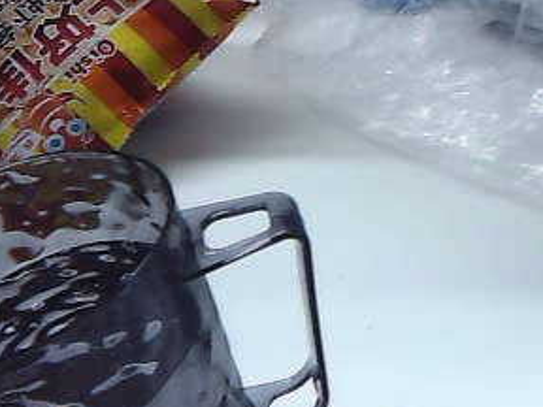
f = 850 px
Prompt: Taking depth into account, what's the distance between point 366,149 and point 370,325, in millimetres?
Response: 103 mm.

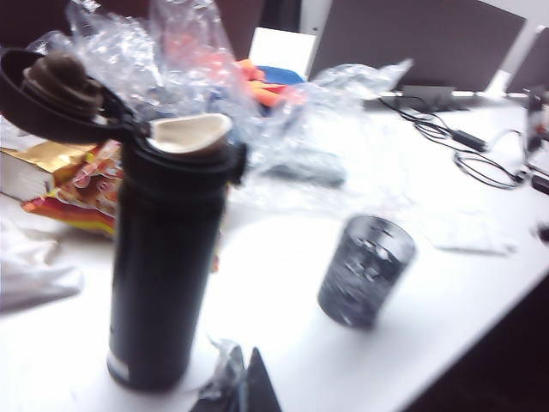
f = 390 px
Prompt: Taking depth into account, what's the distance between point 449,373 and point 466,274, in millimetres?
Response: 195 mm.

